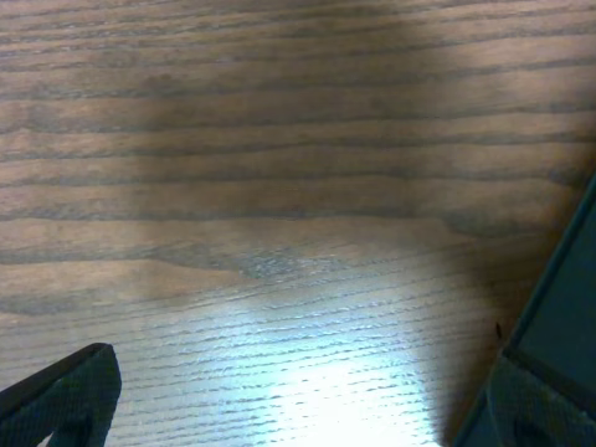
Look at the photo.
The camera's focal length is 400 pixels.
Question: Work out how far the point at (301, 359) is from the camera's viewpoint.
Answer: about 15.5 centimetres

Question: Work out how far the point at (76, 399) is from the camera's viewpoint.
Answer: about 7.9 centimetres

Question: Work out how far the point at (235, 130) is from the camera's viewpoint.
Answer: about 15.0 centimetres

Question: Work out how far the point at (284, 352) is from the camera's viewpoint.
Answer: about 15.4 centimetres

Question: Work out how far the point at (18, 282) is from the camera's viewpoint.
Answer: about 15.1 centimetres

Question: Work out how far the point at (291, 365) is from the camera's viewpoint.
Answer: about 15.5 centimetres

